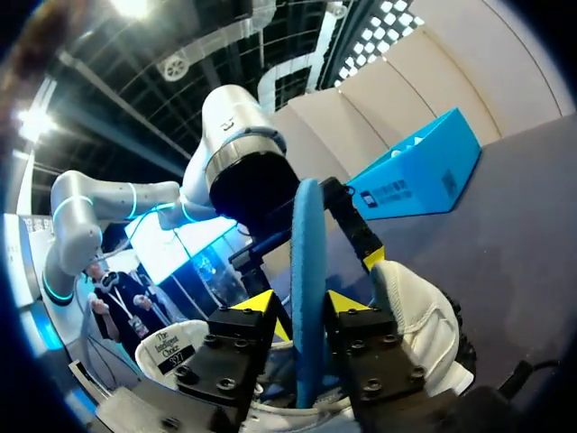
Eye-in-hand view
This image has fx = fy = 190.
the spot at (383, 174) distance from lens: 15.5 inches.
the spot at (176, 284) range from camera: 59.0 inches.
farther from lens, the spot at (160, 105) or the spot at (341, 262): The spot at (160, 105).
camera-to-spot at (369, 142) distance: 74.1 inches.
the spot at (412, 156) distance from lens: 11.2 inches.
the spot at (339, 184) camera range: 6.3 inches.
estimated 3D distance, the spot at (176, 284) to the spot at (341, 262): 69.2 inches.
